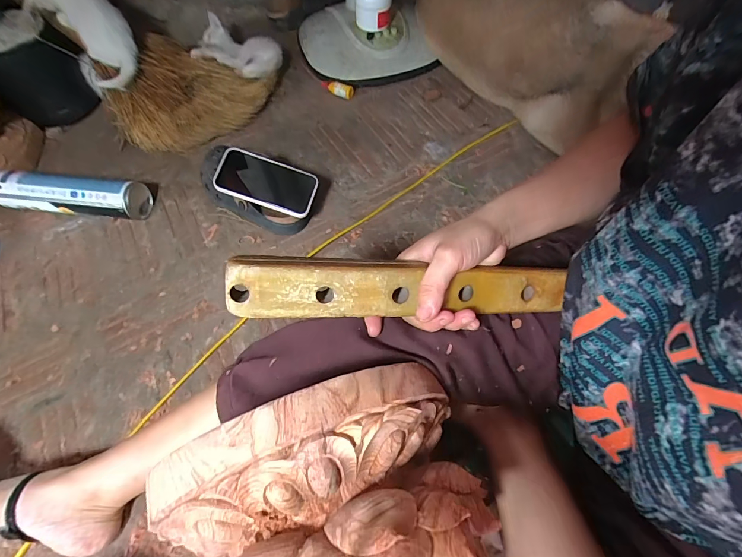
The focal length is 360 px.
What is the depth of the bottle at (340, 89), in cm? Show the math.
Edges: (321, 83), (354, 93)
True size ≈ 7.3 cm
Size in pixels = √((354 − 321)² + (93 − 83)²) = 34 px
Depth = focal length × true size / size in pixels = 360 × 7.3 / 34 = 77.3 cm
